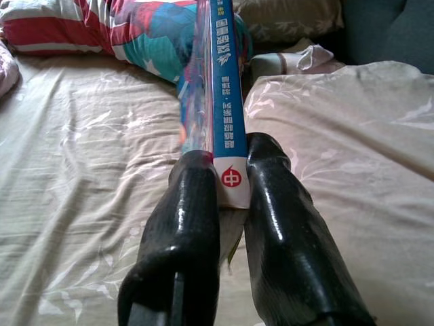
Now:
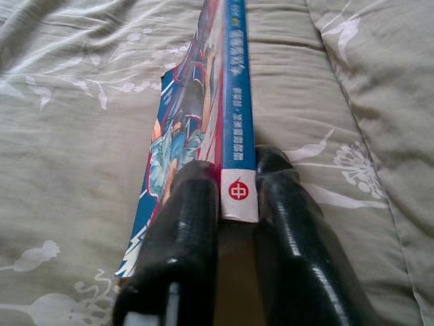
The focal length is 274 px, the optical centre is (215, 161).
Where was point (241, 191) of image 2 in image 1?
moved
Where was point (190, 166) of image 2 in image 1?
on the gripper
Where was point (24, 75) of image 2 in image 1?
[58, 289]
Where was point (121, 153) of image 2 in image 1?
out of view
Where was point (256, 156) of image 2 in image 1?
on the gripper
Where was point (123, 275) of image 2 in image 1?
out of view
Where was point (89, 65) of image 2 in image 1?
[105, 268]
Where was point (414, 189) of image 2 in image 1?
out of view
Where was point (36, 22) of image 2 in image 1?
[62, 234]
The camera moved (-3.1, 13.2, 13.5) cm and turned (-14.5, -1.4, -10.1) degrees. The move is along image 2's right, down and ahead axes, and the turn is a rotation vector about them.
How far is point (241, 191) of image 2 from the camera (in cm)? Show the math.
In image 1: it moved, so can't triangulate
Estimated depth ≈ 7.7 cm
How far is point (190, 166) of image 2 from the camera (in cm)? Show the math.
In image 1: it moves with the camera, so can't triangulate
Estimated depth ≈ 8.1 cm
